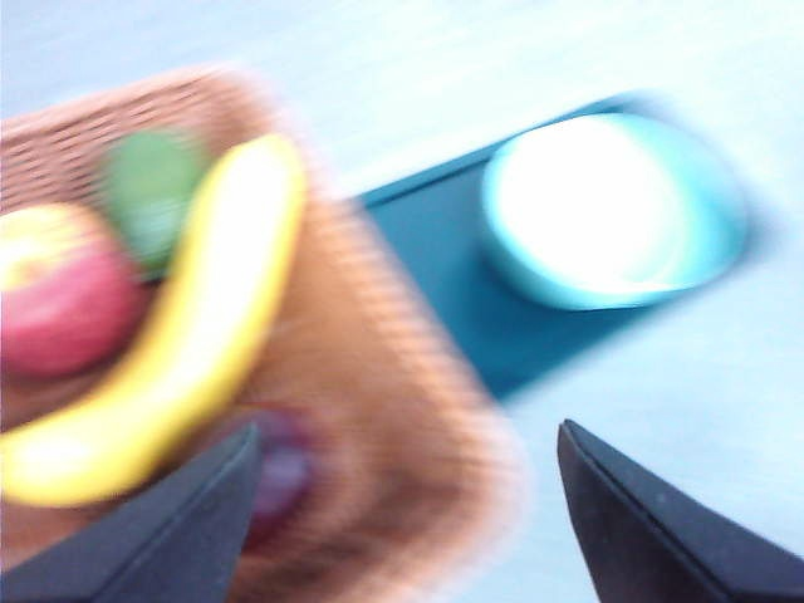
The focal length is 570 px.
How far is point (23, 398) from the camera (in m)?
0.263
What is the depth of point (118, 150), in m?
0.284
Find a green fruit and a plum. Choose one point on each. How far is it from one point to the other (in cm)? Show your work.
Green fruit: at (151, 189), depth ≈ 27.5 cm
Plum: at (283, 471), depth ≈ 21.8 cm
Gap across the image ≈ 14.1 cm
Depth gap = 27.5 − 21.8 = 5.7 cm
Straight-line distance = √(gap across the image² + depth gap²) = √(14.1² + 5.7²) = 15.2 cm
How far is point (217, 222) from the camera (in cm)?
27.0
